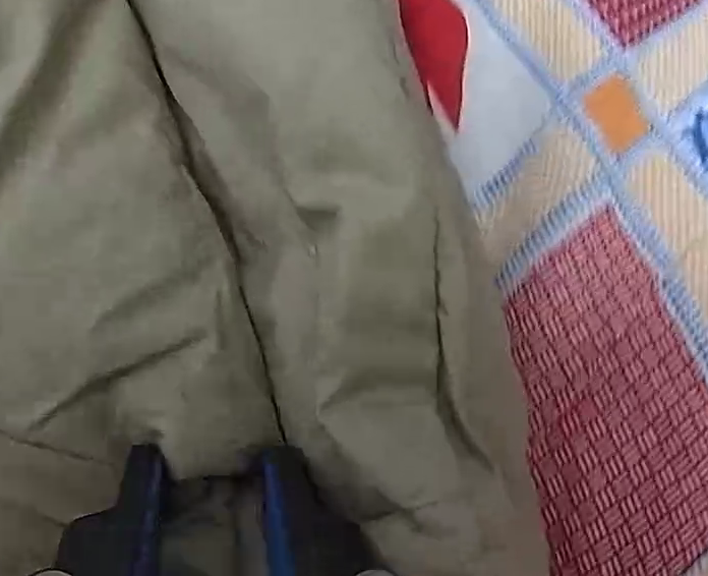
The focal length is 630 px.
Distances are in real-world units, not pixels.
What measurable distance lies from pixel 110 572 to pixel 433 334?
68 mm

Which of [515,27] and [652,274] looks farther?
[515,27]

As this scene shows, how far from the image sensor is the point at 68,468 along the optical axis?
4.82 inches

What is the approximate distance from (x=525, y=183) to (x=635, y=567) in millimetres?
105

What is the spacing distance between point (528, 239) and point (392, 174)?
70 mm

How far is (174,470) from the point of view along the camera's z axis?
113 mm

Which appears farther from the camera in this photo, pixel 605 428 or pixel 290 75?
pixel 605 428

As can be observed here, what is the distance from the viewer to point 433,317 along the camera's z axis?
4.44 inches

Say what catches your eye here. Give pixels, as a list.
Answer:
- coat [25,186]

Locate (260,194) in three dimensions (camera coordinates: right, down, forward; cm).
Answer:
(-1.9, -1.9, 12.7)

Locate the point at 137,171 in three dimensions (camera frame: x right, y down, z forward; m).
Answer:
(-0.044, -0.024, 0.122)

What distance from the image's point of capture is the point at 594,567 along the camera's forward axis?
135mm

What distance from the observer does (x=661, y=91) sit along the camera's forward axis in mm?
166

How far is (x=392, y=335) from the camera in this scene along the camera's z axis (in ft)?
0.364

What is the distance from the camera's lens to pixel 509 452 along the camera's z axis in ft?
0.381

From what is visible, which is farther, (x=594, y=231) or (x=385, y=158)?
(x=594, y=231)

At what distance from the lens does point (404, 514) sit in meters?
0.107

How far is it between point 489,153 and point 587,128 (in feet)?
0.100
